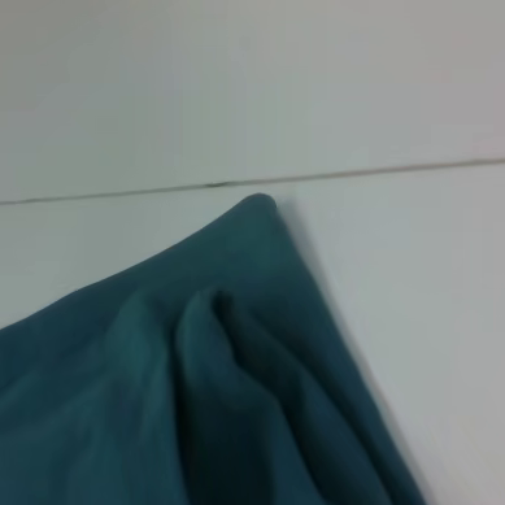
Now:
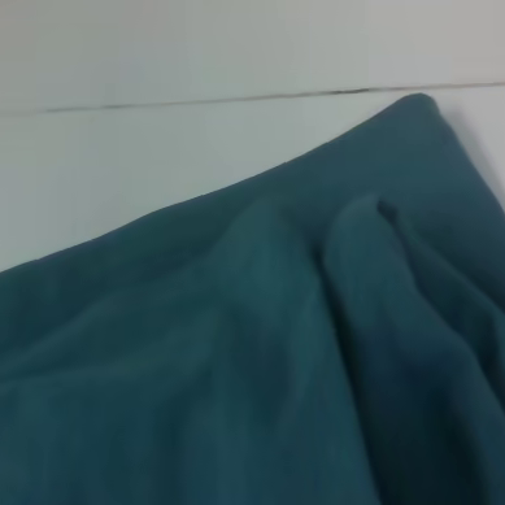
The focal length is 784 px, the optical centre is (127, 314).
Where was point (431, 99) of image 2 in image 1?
[269, 197]
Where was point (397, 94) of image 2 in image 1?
[247, 191]
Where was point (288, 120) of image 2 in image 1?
[168, 214]
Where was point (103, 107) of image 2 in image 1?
[31, 203]
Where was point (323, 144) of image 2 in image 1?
[193, 235]
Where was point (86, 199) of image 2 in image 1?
[19, 284]
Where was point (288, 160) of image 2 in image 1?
[168, 248]
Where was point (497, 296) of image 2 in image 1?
[307, 357]
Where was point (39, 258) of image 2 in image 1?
out of view
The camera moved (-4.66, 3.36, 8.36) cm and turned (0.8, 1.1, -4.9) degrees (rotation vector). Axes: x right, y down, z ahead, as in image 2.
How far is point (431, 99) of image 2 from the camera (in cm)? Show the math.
Same point in image 1: (269, 197)
Lens distortion: small
With the camera's turn undone = (269, 197) rotated by (-0.8, -1.1, 4.9) degrees = (262, 220)
Disparity in x = 262 - 431 = -169 px
Pixels from centre = 262 - 127 = 135 px
Depth = (focal length * move right - pixels from centre * move ahead) / disparity = (784 * (-4.66) - 135 * 8.36) / (-169) = (-3653.44 - 1128.6) / (-169) = -4782.04 / (-169) = 28.3 cm
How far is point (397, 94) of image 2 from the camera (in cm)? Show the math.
Same point in image 1: (247, 191)
Lens distortion: small
With the camera's turn undone = (247, 191) rotated by (-0.8, -1.1, 4.9) degrees = (241, 213)
Disparity in x = 241 - 397 = -156 px
Pixels from centre = 241 - 127 = 114 px
Depth = (focal length * move right - pixels from centre * move ahead) / disparity = (784 * (-4.66) - 114 * 8.36) / (-156) = (-3653.44 - 953.04) / (-156) = -4606.48 / (-156) = 29.5 cm
